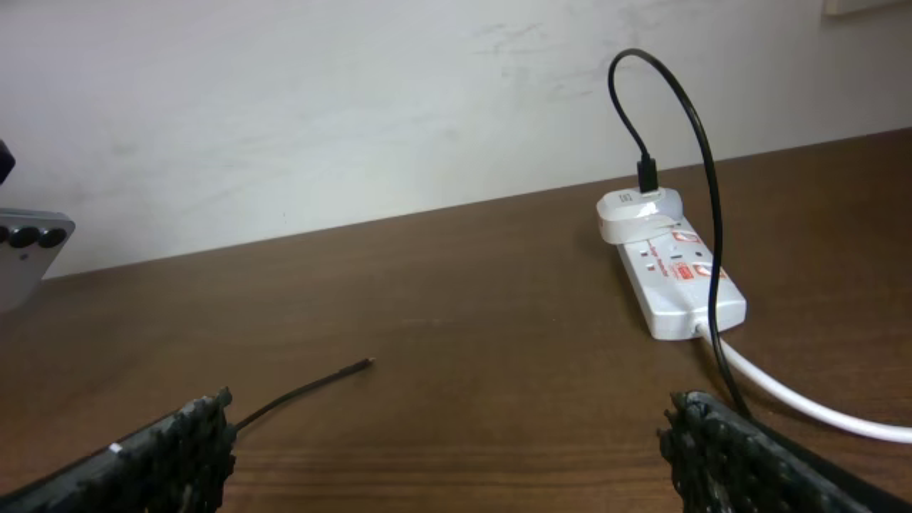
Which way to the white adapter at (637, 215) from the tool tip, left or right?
To grasp the white adapter at (637, 215), the jaws have to slide right.
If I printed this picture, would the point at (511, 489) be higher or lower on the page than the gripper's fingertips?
The point at (511, 489) is lower in the picture.
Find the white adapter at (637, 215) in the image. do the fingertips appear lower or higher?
The fingertips are lower in the image.
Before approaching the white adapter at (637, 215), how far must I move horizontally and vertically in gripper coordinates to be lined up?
The in-plane displacement from the gripper axis to the white adapter at (637, 215) amounts to 15.6 centimeters to the right and 6.2 centimeters down.
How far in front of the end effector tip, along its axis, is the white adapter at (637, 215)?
Depth-wise, along the approach, the white adapter at (637, 215) lies in front of the fingers by 30.2 centimeters.
